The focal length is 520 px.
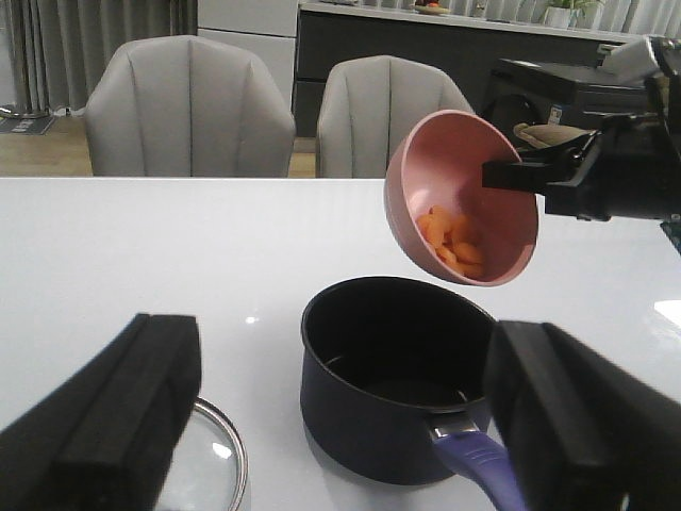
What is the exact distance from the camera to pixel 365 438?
0.375 meters

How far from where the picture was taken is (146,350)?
0.087 m

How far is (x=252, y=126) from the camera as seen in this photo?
131.5 centimetres

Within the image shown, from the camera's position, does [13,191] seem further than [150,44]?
No

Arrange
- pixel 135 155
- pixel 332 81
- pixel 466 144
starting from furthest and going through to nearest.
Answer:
pixel 332 81 > pixel 135 155 > pixel 466 144

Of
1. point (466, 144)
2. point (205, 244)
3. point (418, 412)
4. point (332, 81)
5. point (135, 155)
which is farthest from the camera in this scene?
point (332, 81)

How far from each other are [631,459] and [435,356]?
1.448 ft

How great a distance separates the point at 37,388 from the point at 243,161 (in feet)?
3.142

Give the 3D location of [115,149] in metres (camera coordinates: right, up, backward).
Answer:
(-0.521, 0.190, -1.212)

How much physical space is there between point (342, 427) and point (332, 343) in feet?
0.387

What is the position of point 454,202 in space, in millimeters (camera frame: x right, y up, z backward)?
(95, 24, -438)

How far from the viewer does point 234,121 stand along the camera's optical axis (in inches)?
52.28

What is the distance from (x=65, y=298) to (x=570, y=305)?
592 millimetres

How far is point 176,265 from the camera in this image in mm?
646

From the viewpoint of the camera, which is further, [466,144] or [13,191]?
[13,191]

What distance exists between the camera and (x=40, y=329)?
51.1 cm

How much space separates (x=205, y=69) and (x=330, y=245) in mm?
792

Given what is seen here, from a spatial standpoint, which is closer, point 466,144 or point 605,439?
point 605,439

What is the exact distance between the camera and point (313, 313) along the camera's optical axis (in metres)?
0.441

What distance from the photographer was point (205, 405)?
0.434 metres

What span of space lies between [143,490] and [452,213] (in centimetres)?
38.5

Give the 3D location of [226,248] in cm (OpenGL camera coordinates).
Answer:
(-15.4, -2.2, -69.8)

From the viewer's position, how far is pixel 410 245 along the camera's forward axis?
36.1 centimetres
